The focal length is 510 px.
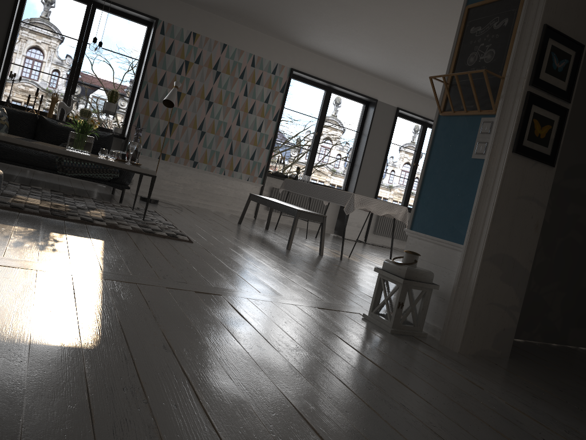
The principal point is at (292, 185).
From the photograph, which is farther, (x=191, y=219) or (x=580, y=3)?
(x=191, y=219)

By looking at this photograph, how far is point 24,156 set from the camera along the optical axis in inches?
216

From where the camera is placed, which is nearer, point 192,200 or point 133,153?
point 133,153

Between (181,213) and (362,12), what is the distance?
11.2ft

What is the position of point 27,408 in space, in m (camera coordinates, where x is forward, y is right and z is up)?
(1.24, -0.65, -0.55)

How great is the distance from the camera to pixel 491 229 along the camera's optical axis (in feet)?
9.43

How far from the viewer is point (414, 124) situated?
48.1m

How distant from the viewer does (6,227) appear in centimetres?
319

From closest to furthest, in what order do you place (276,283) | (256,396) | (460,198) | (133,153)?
(256,396)
(460,198)
(276,283)
(133,153)

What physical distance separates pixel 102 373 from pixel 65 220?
8.83 feet

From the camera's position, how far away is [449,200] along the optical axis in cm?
323

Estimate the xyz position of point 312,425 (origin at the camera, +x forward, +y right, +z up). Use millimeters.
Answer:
(1525, 58, -722)

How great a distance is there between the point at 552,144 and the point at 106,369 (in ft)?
8.80

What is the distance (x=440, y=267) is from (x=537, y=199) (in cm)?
70

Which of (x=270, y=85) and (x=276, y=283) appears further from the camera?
(x=270, y=85)

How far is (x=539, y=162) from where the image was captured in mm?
2970

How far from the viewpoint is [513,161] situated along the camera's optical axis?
2.89 m

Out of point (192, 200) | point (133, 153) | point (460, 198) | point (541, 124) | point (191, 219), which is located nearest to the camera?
point (541, 124)

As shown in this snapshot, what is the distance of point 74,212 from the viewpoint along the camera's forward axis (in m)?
4.30

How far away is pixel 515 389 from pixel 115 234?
289cm

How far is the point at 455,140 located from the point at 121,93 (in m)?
36.4

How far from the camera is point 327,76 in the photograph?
888 centimetres

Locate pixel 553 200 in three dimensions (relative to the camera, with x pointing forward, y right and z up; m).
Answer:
(3.72, 1.91, -0.11)
